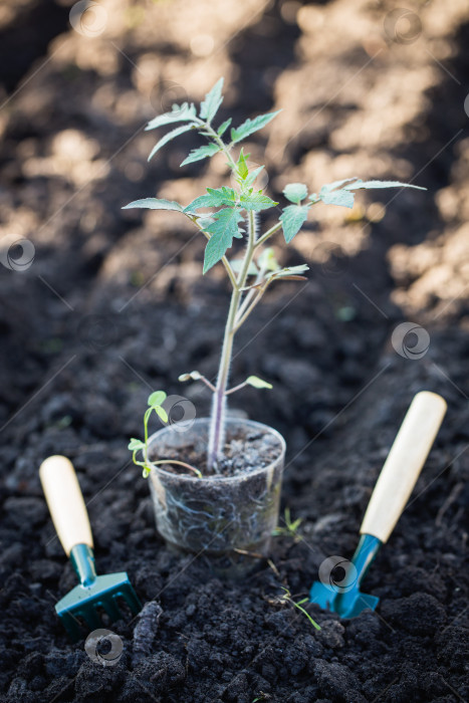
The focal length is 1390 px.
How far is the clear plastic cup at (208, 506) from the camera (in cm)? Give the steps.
Endpoints: (227, 417), (226, 576)
Actual span: about 9.1 cm
Apparent span = sqrt((227 - 226)^2 + (576 - 417)^2) = 159 px
Depth = focal length * actual span / apparent span = 1390 * 9.1 / 159 = 79.6 cm
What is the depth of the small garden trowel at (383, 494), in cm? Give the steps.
Endpoints: (446, 401), (332, 613)
Actual span: about 14.1 cm
Apparent span = sqrt((446 - 332)^2 + (613 - 401)^2) = 241 px
Depth = focal length * actual span / apparent span = 1390 * 14.1 / 241 = 81.3 cm
